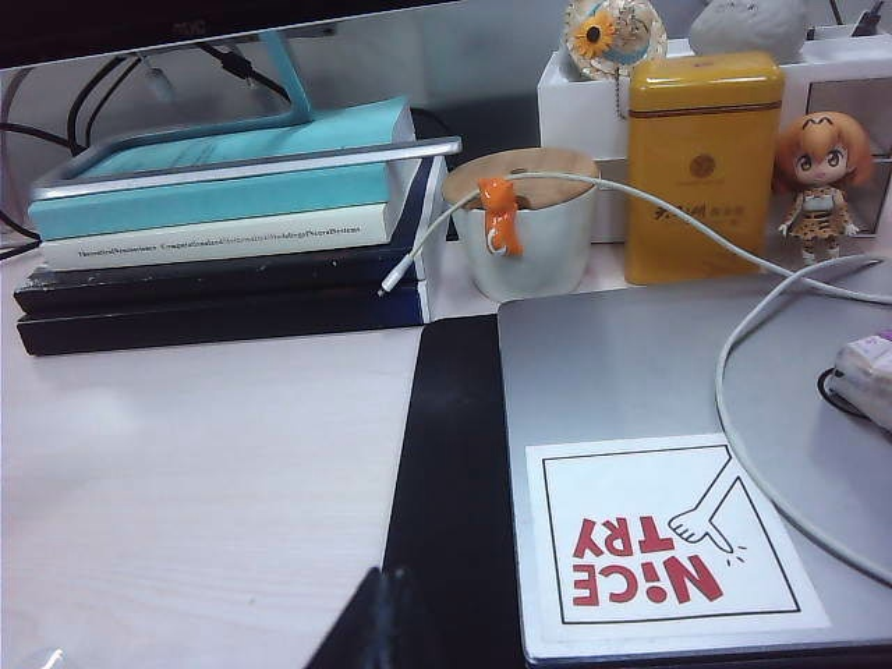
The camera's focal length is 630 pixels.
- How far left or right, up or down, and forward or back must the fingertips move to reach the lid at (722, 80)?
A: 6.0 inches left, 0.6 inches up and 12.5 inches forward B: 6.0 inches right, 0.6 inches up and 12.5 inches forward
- B
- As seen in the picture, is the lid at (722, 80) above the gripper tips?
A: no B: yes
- B
